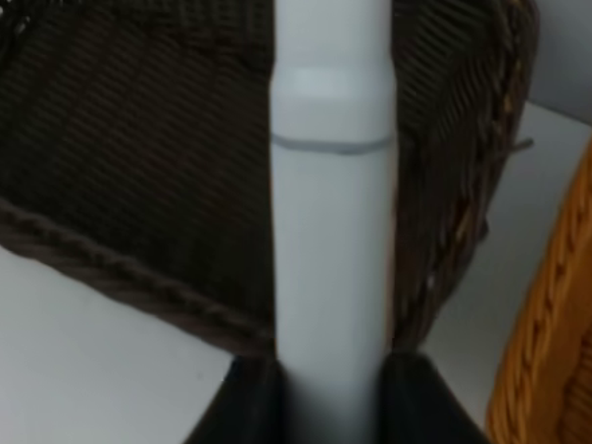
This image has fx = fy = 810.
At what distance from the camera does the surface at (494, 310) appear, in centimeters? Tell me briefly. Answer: Somewhere near 39.9 cm.
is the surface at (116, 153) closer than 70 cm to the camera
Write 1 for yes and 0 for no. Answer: 1
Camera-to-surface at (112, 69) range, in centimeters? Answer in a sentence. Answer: The surface at (112, 69) sits about 45.0 cm away.
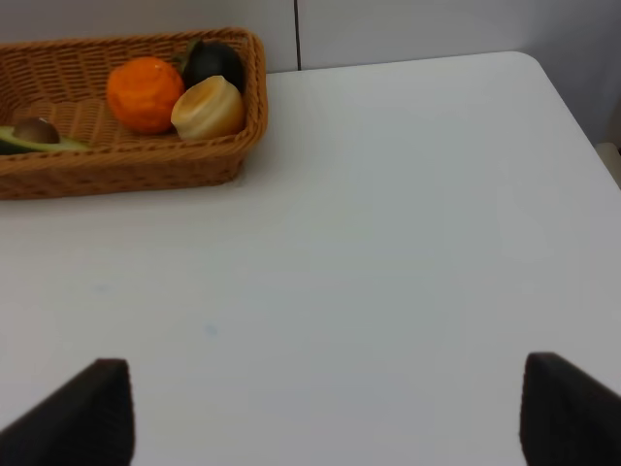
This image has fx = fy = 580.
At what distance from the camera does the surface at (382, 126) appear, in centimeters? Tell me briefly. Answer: Somewhere near 57.6 cm.
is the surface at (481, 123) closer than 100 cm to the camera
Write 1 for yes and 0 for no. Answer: 1
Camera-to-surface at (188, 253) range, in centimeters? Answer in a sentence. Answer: The surface at (188, 253) sits about 48.2 cm away.
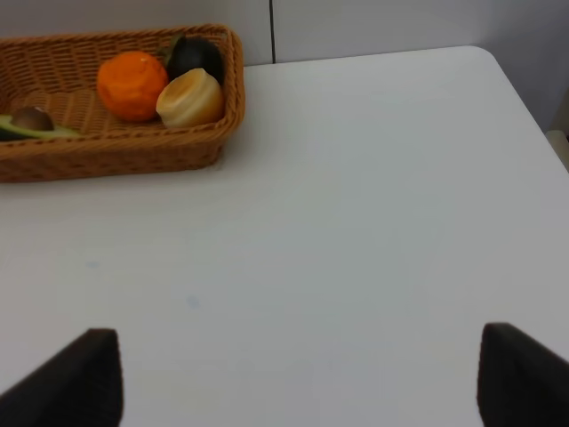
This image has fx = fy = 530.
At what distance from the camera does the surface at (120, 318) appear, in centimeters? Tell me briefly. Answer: Somewhere near 42.6 cm.
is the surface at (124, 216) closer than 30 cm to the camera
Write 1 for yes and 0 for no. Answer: 0
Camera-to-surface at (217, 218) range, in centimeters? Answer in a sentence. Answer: The surface at (217, 218) sits about 49.0 cm away.
